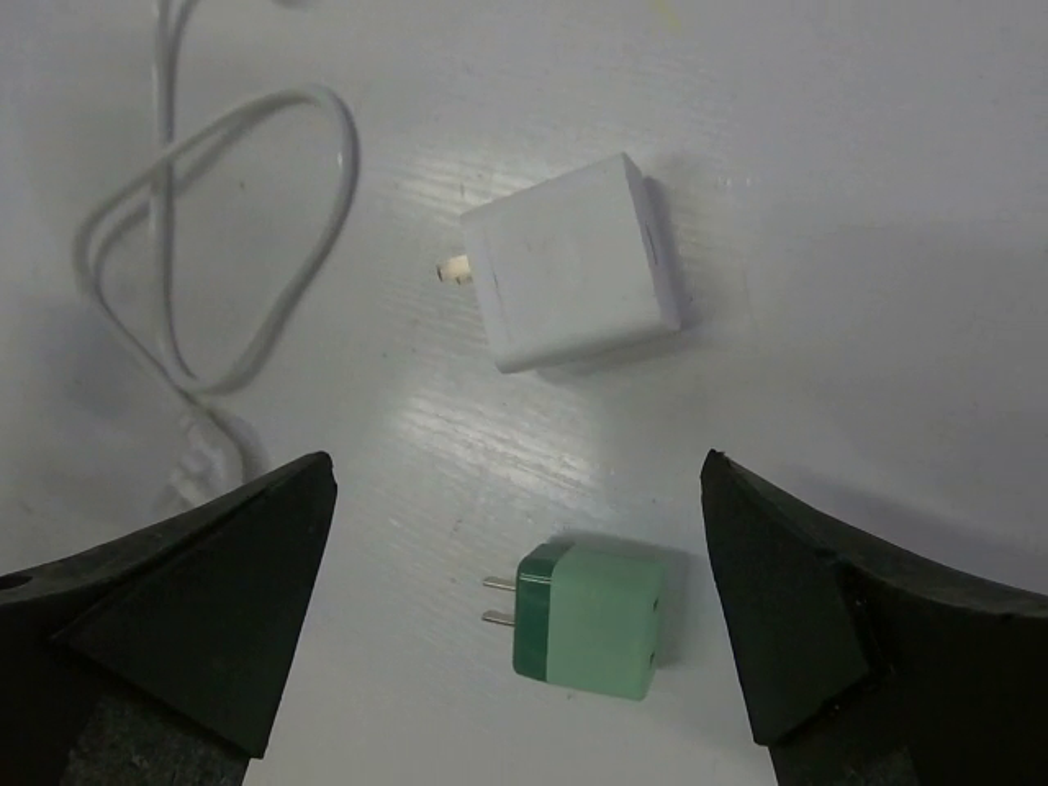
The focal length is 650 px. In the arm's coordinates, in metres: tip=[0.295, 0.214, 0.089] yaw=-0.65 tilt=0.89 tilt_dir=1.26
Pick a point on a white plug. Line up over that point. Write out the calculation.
White plug: pixel (565, 254)
Where the gripper would land: (613, 432)
Error right in the image ≈ -0.007 m
Error up in the image ≈ 0.057 m
Image right, in the arm's axes = (cos(yaw), sin(yaw)) = (cos(-0.65), sin(-0.65)) = (0.796, -0.605)
Image up, in the arm's axes = (-sin(yaw), cos(yaw)) = (0.605, 0.796)
Move = error right · image right + error up · image up = -0.007 · (0.796, -0.605) + 0.057 · (0.605, 0.796) = (0.029, 0.050) m
Goal = tip + move = (0.295, 0.214) + (0.029, 0.050) = (0.324, 0.264) m
Length of the move = √(0.029² + 0.050²) = 0.058 m
Lined up already (within 0.02 m)? 0.058 ≥ 0.02, so no
